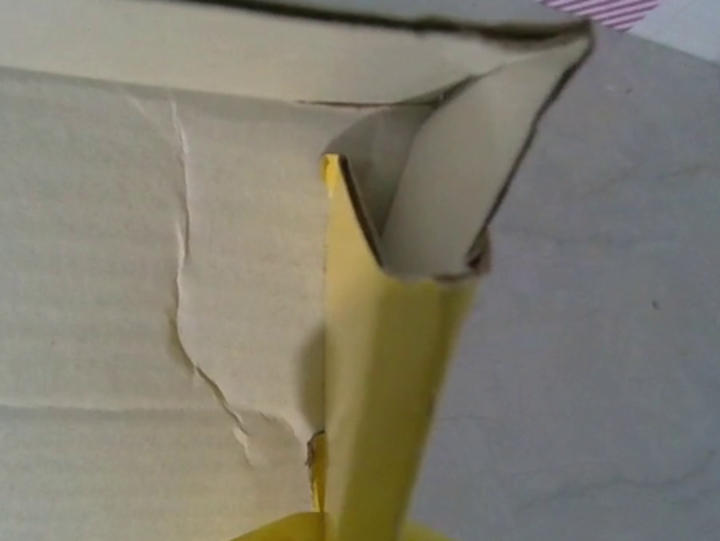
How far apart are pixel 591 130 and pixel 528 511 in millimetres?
277

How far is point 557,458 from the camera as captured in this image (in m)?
0.394

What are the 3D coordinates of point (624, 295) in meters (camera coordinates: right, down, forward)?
(0.185, 0.018, 0.450)

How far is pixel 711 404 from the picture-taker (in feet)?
1.496

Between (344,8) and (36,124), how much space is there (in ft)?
0.746

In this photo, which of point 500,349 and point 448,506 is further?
point 500,349

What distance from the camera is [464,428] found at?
1.226 feet

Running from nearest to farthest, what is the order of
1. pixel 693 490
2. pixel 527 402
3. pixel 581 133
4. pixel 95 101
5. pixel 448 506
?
pixel 95 101 → pixel 448 506 → pixel 527 402 → pixel 693 490 → pixel 581 133

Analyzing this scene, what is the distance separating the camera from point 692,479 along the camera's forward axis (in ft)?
1.415

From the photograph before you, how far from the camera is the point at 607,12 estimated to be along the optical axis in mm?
500

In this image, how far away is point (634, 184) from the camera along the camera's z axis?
0.482 m

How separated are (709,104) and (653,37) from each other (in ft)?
0.242

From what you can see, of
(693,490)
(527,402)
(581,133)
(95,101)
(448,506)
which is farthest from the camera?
(581,133)

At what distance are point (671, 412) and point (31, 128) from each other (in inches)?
16.83

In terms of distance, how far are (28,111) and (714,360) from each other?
47.0cm

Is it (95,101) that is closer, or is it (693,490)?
(95,101)

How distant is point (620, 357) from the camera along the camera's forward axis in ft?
1.425

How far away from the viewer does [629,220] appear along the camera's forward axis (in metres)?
0.471

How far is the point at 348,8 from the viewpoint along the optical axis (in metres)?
0.421

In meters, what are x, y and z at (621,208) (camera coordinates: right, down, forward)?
(0.190, -0.044, 0.471)

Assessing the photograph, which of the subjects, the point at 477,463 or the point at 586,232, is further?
the point at 586,232

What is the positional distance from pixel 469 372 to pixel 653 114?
27.5 centimetres

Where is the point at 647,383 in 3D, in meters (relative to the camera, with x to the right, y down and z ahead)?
(0.197, 0.078, 0.438)
